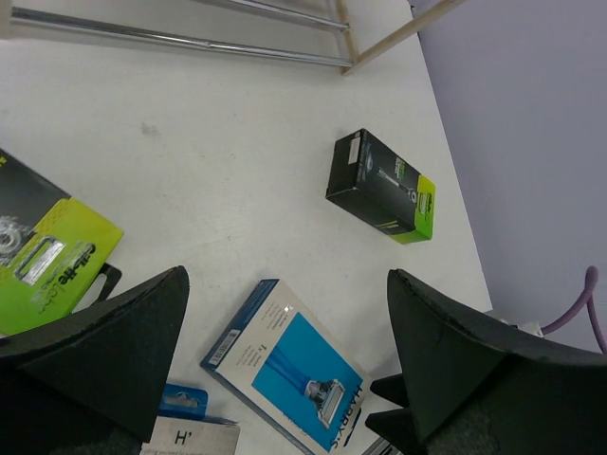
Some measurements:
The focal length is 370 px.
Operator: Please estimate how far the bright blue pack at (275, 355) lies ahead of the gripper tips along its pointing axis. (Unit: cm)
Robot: 6.0 centimeters or so.
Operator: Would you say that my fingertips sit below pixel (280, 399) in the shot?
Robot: No.
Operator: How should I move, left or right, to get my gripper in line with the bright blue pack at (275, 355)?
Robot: From what I can see, left.
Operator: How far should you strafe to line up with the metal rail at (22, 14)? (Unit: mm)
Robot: Something like 223 millimeters to the left.
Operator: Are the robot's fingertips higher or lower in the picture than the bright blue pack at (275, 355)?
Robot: The robot's fingertips are higher in the picture.
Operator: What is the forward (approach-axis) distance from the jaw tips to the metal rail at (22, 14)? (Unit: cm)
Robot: Around 23.8 centimeters to go.
